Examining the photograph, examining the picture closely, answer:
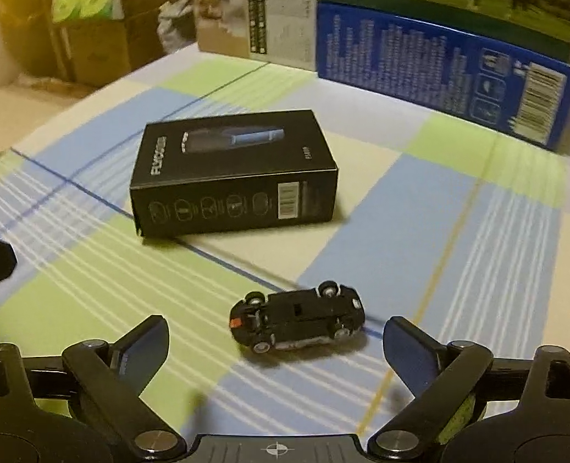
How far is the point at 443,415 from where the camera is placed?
6.6 cm

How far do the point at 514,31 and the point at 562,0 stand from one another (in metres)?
0.060

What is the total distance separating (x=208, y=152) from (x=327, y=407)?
0.167m

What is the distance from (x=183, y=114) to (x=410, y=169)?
0.739 ft

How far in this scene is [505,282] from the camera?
230mm

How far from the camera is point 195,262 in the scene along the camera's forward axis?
9.77 inches

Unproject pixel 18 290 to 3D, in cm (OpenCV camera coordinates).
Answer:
(-17.3, 3.9, 22.6)

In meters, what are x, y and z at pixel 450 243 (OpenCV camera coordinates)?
(0.109, 0.008, 0.257)

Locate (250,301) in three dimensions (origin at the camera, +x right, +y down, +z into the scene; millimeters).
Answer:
(-18, 36, 207)

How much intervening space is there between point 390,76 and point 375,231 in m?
0.220

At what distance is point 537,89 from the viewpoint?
318 millimetres

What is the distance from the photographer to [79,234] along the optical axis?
26.7 cm

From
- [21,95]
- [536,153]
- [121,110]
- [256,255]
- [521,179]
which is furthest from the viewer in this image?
[21,95]

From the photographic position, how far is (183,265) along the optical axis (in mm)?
246

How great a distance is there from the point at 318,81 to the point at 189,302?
31.6 centimetres

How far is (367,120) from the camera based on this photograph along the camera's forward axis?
0.378m

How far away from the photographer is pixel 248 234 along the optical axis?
266mm

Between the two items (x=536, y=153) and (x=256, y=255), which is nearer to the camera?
(x=256, y=255)

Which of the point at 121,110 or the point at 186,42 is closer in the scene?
the point at 121,110

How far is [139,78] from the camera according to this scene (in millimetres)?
469

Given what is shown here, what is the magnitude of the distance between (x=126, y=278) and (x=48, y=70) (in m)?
1.414

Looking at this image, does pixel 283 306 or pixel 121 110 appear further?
pixel 121 110

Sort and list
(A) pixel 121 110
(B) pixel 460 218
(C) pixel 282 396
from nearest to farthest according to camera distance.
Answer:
(C) pixel 282 396, (B) pixel 460 218, (A) pixel 121 110
